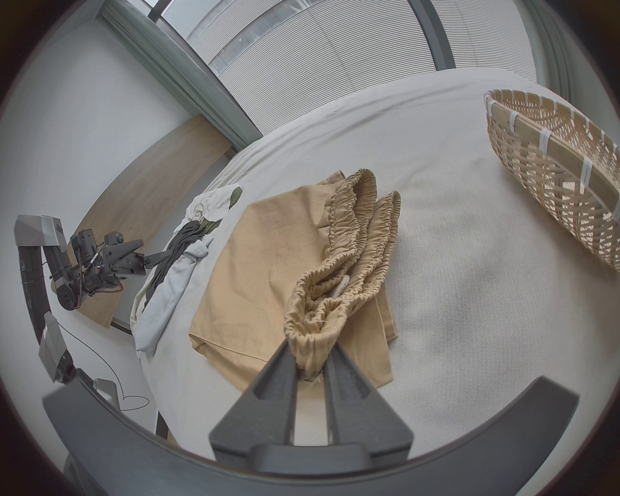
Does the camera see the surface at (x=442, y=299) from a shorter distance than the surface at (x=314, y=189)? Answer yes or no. Yes
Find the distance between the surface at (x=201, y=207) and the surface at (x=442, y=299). 65.7 centimeters
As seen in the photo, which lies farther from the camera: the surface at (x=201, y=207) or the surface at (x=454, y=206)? The surface at (x=201, y=207)
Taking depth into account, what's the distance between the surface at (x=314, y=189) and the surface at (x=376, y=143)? 17.0 centimeters
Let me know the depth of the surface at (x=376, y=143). 25.9 centimeters
